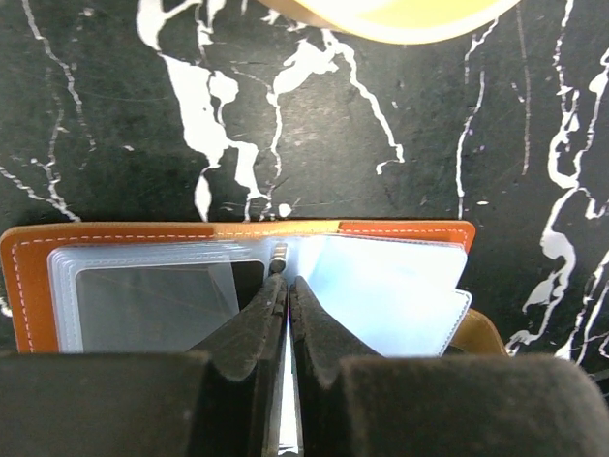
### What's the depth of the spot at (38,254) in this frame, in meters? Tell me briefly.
The spot at (38,254) appears at a camera distance of 0.117 m.

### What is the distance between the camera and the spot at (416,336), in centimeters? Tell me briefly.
The spot at (416,336) lies at roughly 17.5 cm from the camera.

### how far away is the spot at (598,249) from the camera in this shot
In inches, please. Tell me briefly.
The spot at (598,249) is at a depth of 7.9 in.

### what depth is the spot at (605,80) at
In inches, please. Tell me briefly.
In this image, the depth of the spot at (605,80) is roughly 6.1 in.

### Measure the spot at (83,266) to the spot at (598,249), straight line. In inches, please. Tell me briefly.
A string stretched from the spot at (83,266) to the spot at (598,249) would measure 8.6 in.

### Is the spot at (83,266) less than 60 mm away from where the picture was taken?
no

